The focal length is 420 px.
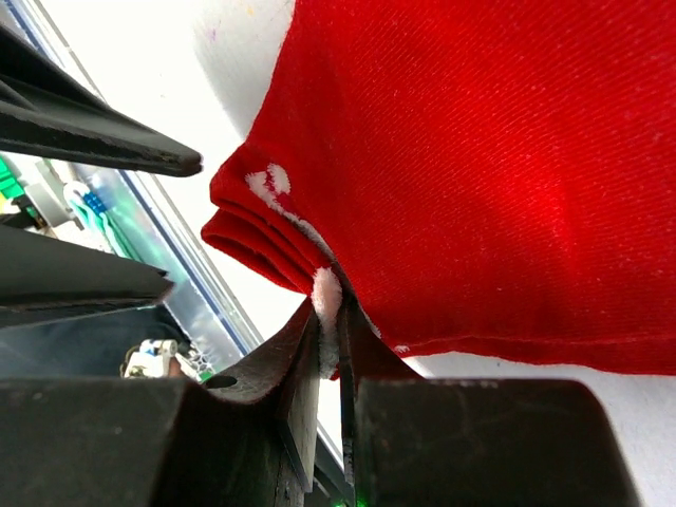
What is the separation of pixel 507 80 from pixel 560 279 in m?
0.04

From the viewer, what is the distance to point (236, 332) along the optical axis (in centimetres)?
36.7

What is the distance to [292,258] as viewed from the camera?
13.2 cm

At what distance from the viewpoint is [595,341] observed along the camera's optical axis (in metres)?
0.07

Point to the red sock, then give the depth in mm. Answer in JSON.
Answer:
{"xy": [506, 160], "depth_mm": 70}

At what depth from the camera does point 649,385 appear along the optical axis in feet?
0.25

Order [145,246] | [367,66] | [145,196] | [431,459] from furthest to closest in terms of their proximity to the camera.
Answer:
1. [145,246]
2. [145,196]
3. [367,66]
4. [431,459]

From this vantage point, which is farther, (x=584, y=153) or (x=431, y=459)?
(x=584, y=153)

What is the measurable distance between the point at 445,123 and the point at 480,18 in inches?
0.71

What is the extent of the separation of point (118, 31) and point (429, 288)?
19.2cm

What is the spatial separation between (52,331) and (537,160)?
1.24 meters

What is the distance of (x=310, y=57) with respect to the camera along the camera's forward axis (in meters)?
0.09

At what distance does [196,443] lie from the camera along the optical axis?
0.04m

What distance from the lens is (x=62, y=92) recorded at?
4.44 inches

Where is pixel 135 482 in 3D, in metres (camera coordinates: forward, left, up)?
(0.032, 0.016, -0.018)

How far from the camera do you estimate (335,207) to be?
0.11 m

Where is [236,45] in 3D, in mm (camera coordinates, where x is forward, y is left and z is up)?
(122, 33, 61)

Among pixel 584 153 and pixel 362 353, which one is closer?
pixel 584 153
